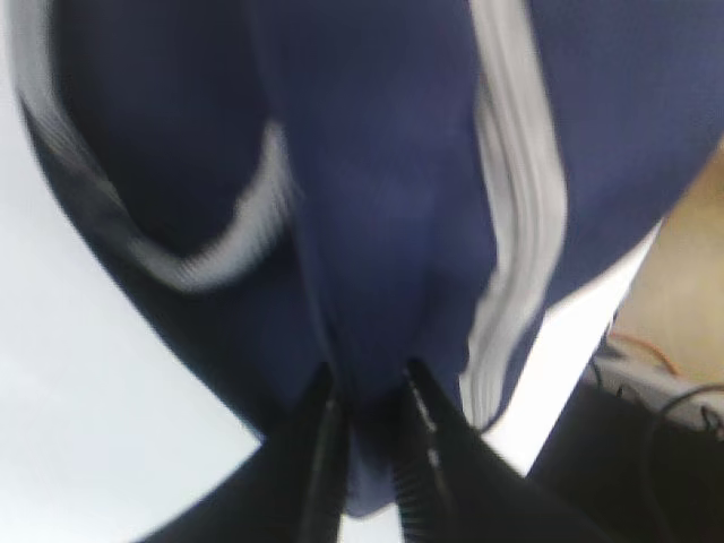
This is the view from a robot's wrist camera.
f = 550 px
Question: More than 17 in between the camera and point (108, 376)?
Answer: no

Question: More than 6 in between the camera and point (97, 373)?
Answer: yes

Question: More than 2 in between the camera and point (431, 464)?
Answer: yes

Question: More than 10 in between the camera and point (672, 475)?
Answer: yes

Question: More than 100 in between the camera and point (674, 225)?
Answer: no

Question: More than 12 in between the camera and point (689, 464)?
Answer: yes

